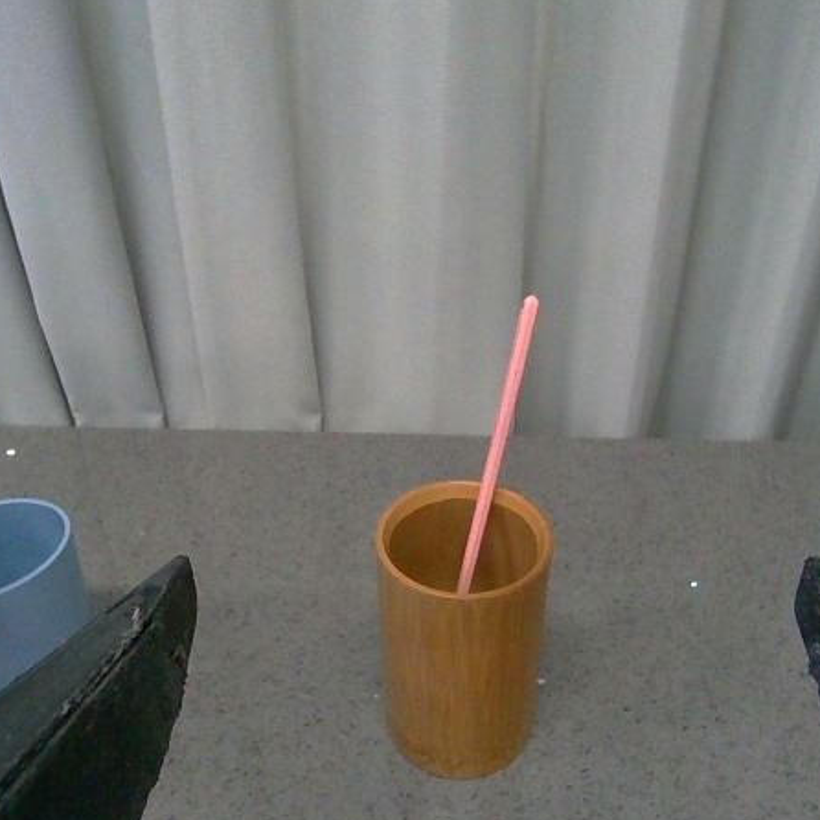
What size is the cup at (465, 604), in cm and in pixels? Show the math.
Actual size ≈ 14.7 cm
Edges: (465, 482), (465, 776)
Size in pixels = 776 - 482 = 294 px
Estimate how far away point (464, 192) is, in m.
0.536
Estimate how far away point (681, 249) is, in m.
0.602
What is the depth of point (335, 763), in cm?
37.7
